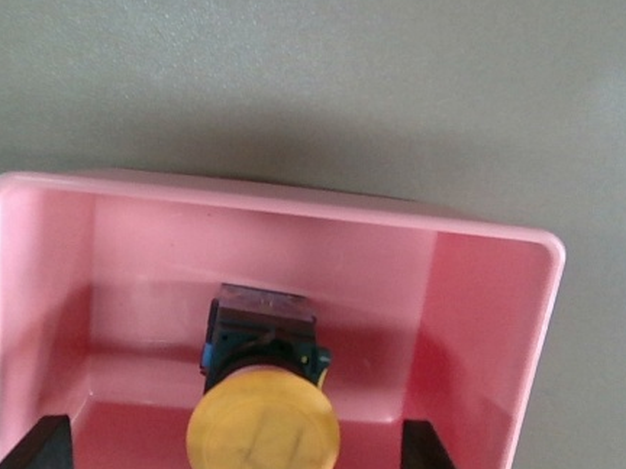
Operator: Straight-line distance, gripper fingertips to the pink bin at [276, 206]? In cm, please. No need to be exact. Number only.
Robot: 7
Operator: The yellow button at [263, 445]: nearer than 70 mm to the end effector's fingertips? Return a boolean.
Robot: true
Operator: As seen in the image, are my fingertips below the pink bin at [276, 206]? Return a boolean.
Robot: true
